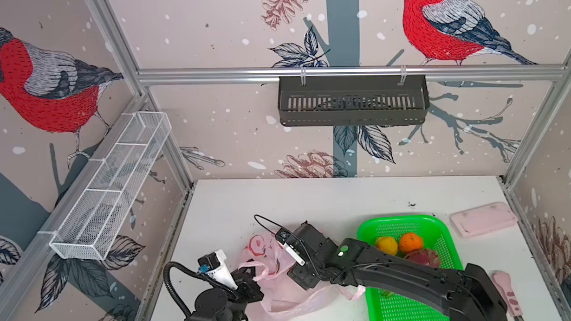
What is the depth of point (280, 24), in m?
0.895
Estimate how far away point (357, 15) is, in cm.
88.8
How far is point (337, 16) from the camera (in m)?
0.887
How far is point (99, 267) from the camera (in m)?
0.836
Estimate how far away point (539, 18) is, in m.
0.872
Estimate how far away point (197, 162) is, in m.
1.237
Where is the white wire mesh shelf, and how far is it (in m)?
(103, 197), 0.776 m
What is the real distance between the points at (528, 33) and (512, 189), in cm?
57.1
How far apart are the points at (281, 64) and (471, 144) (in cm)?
70.3
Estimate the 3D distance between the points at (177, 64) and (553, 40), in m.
1.045
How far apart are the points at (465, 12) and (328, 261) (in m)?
0.745
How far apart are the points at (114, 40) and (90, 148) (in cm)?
29.5
